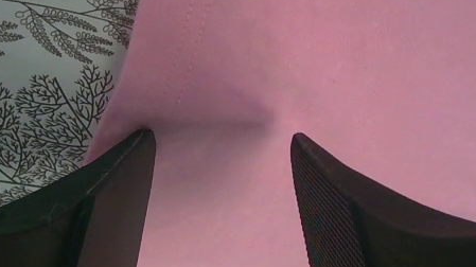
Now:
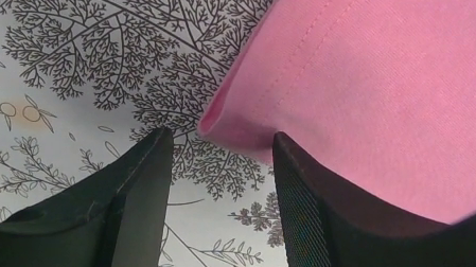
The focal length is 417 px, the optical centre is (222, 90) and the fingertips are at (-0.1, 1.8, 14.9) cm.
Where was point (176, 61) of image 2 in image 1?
[1, 198]
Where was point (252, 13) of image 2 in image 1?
[55, 141]
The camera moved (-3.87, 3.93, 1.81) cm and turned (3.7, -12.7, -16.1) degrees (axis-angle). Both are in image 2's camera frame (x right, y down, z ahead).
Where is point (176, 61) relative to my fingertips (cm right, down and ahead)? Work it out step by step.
In image 1: (1, 198)
Lens distortion: small
Corrected for the turn = (1, 198) rotated by (-3.7, 12.7, 16.1) degrees = (83, 167)
Disparity in y = 167 - 61 = 106 px
Pixels from centre = 167 - 90 = 77 px
Depth = (focal length × move down - pixels from centre × move ahead) / disparity = (417 × 3.93 - 77 × 1.81) / 106 = (1638.81 - 139.37) / 106 = 1499.44 / 106 = 14.1 cm
Right of the camera = (x - centre x) × depth / focal length = (176 - 222) × 14.1 / 417 = -1.6 cm
Down from the camera = (y - centre y) × depth / focal length = (61 - 90) × 14.1 / 417 = -1.0 cm
Offset = (right, down, depth) - fingertips = (-1.6, -1.0, 14.1) - (-0.1, 1.8, 14.9) = (-1.5, -2.8, -0.8) cm
Would closing now pinch that exact spot? no
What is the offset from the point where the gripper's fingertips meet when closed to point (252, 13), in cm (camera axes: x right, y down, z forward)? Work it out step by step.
In image 1: (55, 141)
Lens distortion: small
Corrected for the turn = (55, 141) rotated by (-3.7, 12.7, 16.1) degrees = (143, 131)
Disparity in y = 131 - 13 = 118 px
Pixels from centre = 131 - 90 = 41 px
Depth = (focal length × move down - pixels from centre × move ahead) / disparity = (417 × 3.93 - 41 × 1.81) / 118 = (1638.81 - 74.21) / 118 = 1564.6 / 118 = 13.3 cm
Right of the camera = (x - centre x) × depth / focal length = (252 - 222) × 13.3 / 417 = 1.0 cm
Down from the camera = (y - centre y) × depth / focal length = (13 - 90) × 13.3 / 417 = -2.5 cm
Offset = (right, down, depth) - fingertips = (1.0, -2.5, 13.3) - (-0.1, 1.8, 14.9) = (1.1, -4.3, -1.6) cm
Would closing now pinch that exact spot? no
